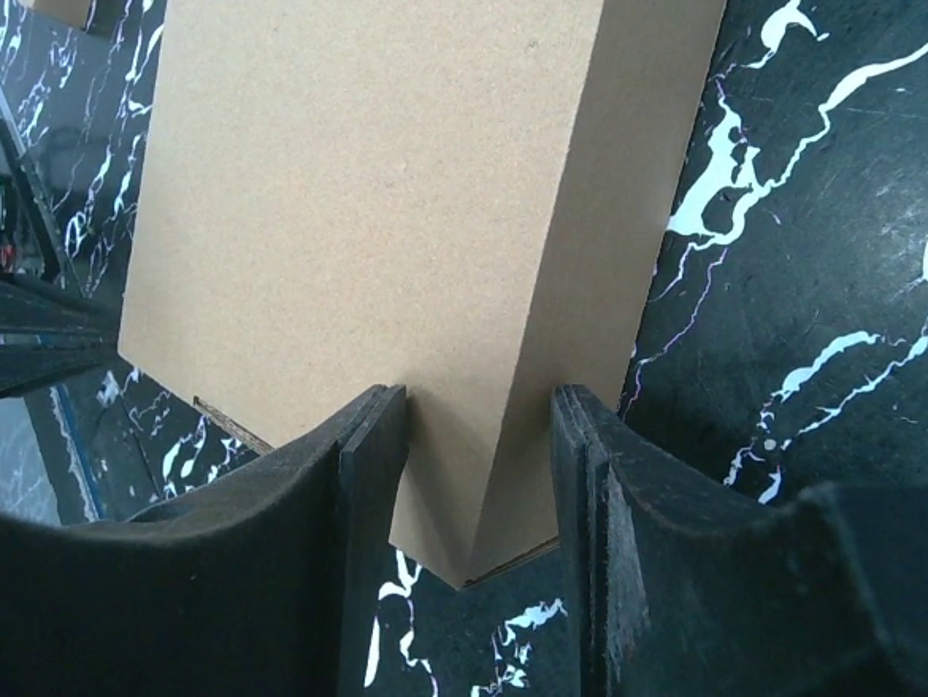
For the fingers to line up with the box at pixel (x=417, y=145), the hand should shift 1.3 centimeters left.
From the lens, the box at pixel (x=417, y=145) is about 14.9 centimeters away.
